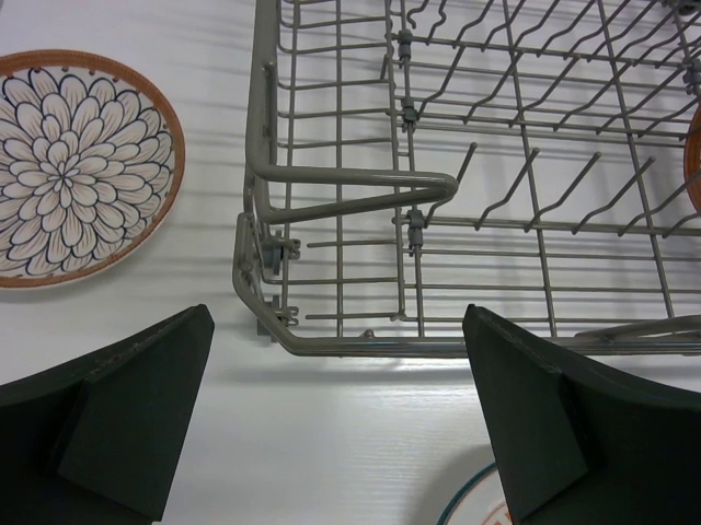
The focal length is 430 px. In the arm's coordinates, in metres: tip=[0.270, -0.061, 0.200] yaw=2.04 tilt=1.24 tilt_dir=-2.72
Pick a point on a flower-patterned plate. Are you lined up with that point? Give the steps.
Flower-patterned plate: pixel (93, 142)
Going straight down, the gripper lands at: (321, 345)
Error right in the image ≈ -0.190 m
Error up in the image ≈ 0.192 m
Image right, in the arm's axes = (cos(yaw), sin(yaw)) = (cos(2.04), sin(2.04)) = (-0.452, 0.892)
Image up, in the arm's axes = (-sin(yaw), cos(yaw)) = (-0.892, -0.452)
Move = error right · image right + error up · image up = -0.190 · (-0.452, 0.892) + 0.192 · (-0.892, -0.452) = (-0.085, -0.256) m
New position = tip + move = (0.270, -0.061) + (-0.085, -0.256) = (0.185, -0.317) m
Distance to move = √((-0.085)² + (-0.256)²) = 0.270 m
Lined up (within 0.02 m)? 0.270 ≥ 0.02, so no
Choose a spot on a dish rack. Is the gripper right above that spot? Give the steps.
Dish rack: pixel (451, 153)
Going straight down, the gripper lands at: (321, 345)
Error right in the image ≈ 0.126 m
Error up in the image ≈ 0.203 m
Image right, in the arm's axes = (cos(yaw), sin(yaw)) = (cos(2.04), sin(2.04)) = (-0.452, 0.892)
Image up, in the arm's axes = (-sin(yaw), cos(yaw)) = (-0.892, -0.452)
Move = error right · image right + error up · image up = 0.126 · (-0.452, 0.892) + 0.203 · (-0.892, -0.452) = (-0.238, 0.021) m
New position = tip + move = (0.270, -0.061) + (-0.238, 0.021) = (0.032, -0.040) m
Distance to move = √((-0.238)² + 0.021²) = 0.239 m
Lined up (within 0.02 m)? 0.239 ≥ 0.02, so no
